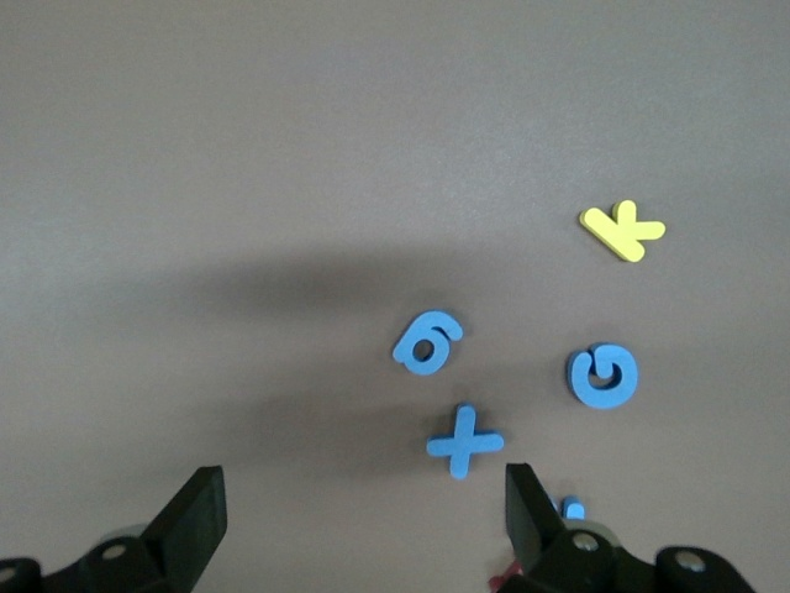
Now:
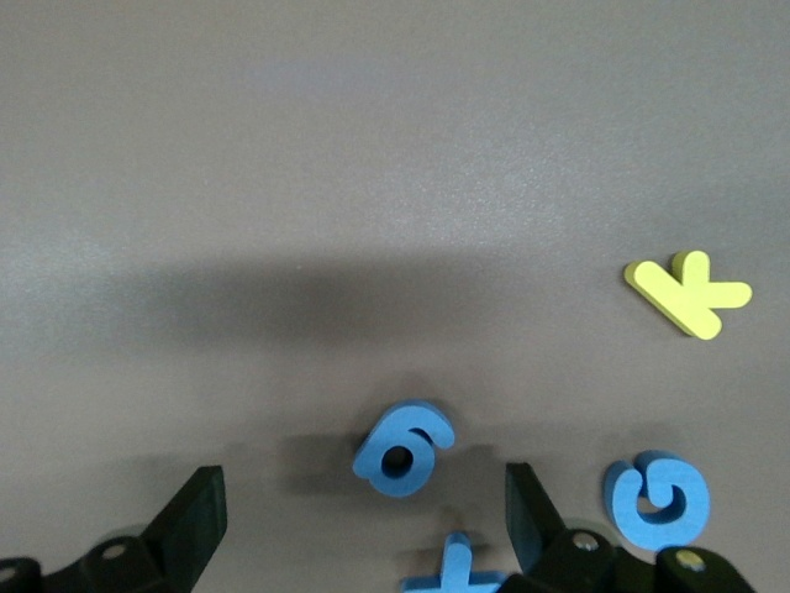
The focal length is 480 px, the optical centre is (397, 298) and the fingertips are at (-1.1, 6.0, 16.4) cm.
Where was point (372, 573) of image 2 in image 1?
[406, 434]
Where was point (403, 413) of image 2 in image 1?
[427, 316]
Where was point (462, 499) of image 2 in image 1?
[468, 379]
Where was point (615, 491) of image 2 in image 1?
[573, 367]
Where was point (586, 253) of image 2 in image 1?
[553, 204]
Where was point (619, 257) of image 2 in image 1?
[575, 206]
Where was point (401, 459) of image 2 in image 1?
[426, 348]
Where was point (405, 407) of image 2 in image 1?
[429, 312]
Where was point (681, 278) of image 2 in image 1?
[617, 220]
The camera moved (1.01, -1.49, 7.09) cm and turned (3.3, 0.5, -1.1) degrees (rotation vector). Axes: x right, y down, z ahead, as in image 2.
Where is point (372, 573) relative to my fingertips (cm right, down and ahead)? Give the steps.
Match in image 1: (406, 434)
Lens distortion: small
Without the rotation = (406, 434) rotated by (-3.3, -0.5, 1.1) degrees = (399, 464)
Disparity in y = 464 − 573 = -109 px
Pixels from centre = 464 − 298 = 166 px
Depth = (focal length × move down − pixels from centre × move ahead) / disparity = (480 × (-1.49) − 166 × 7.09) / (-109) = (-715.2 − 1176.94) / (-109) = -1892.14 / (-109) = 17.4 cm
Right of the camera = (x − centre x) × depth / focal length = (372 − 397) × 17.4 / 480 = -0.9 cm
Down from the camera = (y − centre y) × depth / focal length = (573 − 298) × 17.4 / 480 = 10.0 cm
From the fingertips = (right, down, depth) − fingertips = (-0.9, 10.0, 17.4) − (-1.1, 6.0, 16.4) = (0.2, 4.0, 1.0) cm
Would closing now pinch that exact spot? no
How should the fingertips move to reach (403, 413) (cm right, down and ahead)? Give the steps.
Match in image 1: (427, 316)
Lens distortion: small
Without the rotation = (427, 316) rotated by (-3.3, -0.5, 1.1) degrees = (422, 344)
Disparity in y = 344 − 413 = -69 px
Pixels from centre = 344 − 298 = 46 px
Depth = (focal length × move down − pixels from centre × move ahead) / disparity = (480 × (-1.49) − 46 × 7.09) / (-69) = (-715.2 − 326.14) / (-69) = -1041.34 / (-69) = 15.1 cm
Right of the camera = (x − centre x) × depth / focal length = (403 − 397) × 15.1 / 480 = 0.2 cm
Down from the camera = (y − centre y) × depth / focal length = (413 − 298) × 15.1 / 480 = 3.6 cm
From the fingertips = (right, down, depth) − fingertips = (0.2, 3.6, 15.1) − (-1.1, 6.0, 16.4) = (1.3, -2.4, -1.3) cm
Would closing now pinch that exact spot? no
